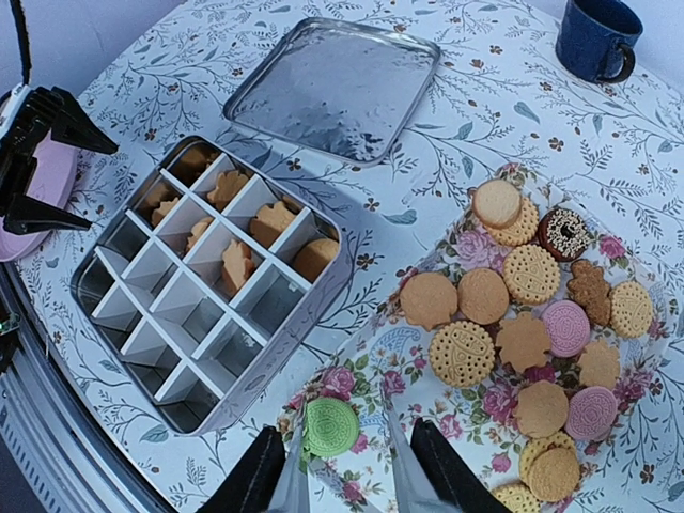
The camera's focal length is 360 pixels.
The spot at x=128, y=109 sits 15.6 in from the camera.
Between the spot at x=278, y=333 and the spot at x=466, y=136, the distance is 9.5 in.
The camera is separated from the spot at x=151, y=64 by 16.7 in.
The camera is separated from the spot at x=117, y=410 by 10.5 in.
